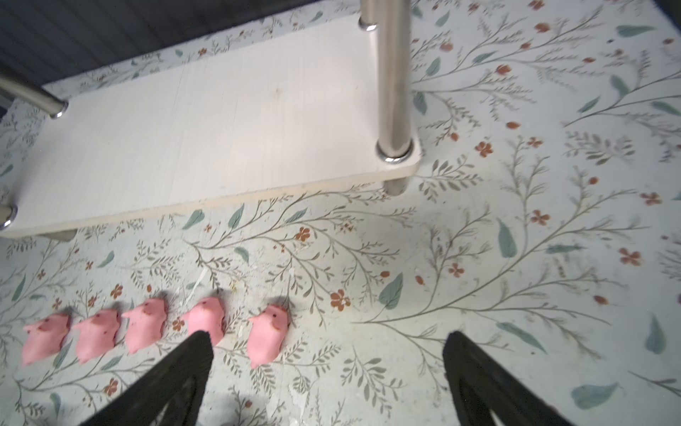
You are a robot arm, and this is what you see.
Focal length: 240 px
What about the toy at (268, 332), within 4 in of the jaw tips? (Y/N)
N.
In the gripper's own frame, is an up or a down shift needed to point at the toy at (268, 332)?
Down.
